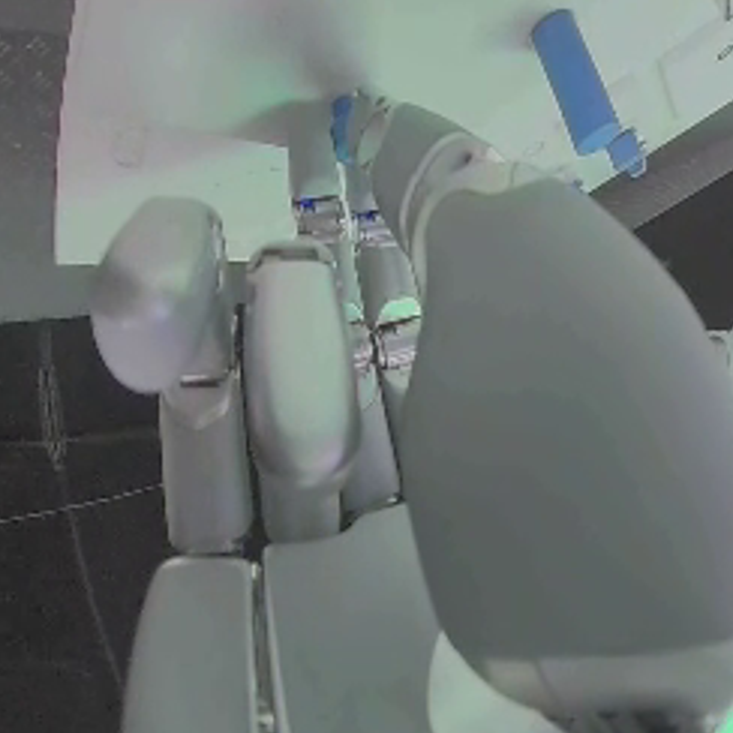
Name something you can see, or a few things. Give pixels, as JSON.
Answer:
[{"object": "small blue peg", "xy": [343, 124]}]

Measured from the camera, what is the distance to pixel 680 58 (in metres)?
0.140

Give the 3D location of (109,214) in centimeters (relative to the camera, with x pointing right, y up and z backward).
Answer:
(-12.0, 4.7, -16.5)

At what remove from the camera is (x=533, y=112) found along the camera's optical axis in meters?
0.170

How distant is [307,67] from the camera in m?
0.115

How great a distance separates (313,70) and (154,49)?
0.051m

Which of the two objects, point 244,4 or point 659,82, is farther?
point 659,82

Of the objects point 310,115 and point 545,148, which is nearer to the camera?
point 310,115

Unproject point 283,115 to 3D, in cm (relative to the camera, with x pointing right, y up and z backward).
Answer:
(-3.2, 6.8, -13.2)

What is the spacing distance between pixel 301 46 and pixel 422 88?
53 millimetres

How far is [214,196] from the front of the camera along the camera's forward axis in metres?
0.174

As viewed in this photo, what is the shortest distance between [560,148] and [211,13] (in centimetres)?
21.1

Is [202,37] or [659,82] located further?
[659,82]

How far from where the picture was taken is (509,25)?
0.374ft

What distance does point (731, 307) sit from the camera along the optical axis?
525mm

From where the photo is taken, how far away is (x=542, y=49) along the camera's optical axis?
0.339 ft

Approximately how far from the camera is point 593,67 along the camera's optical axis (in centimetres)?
9.5

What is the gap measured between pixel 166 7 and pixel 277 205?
0.117 m
